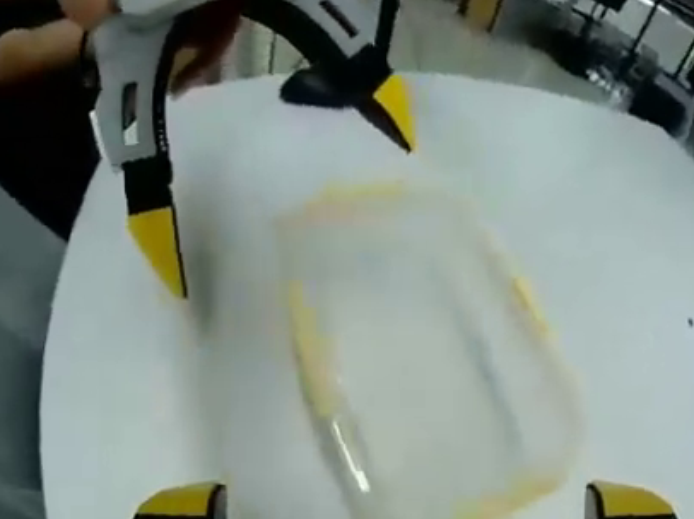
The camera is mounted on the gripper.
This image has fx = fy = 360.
**Question:** Work out how far the spot at pixel column 337, row 132 is from the camera's viewpoint. Answer in a sentence.
**Answer:** The depth is 37.8 centimetres.

**Question:** Tell me: the spot at pixel column 441, row 69 or the spot at pixel column 518, row 108, which is nearer the camera? Answer in a sentence.
**Answer:** It looks like the spot at pixel column 518, row 108 is nearer.

**Question:** please estimate depth for the spot at pixel column 546, row 250
Answer in a sentence.
**Answer:** It's about 28.9 centimetres away.

**Question:** Tell me the distance between the spot at pixel column 337, row 132 and the spot at pixel column 183, row 415. Tell me briefly.
**Answer:** 31.0 centimetres

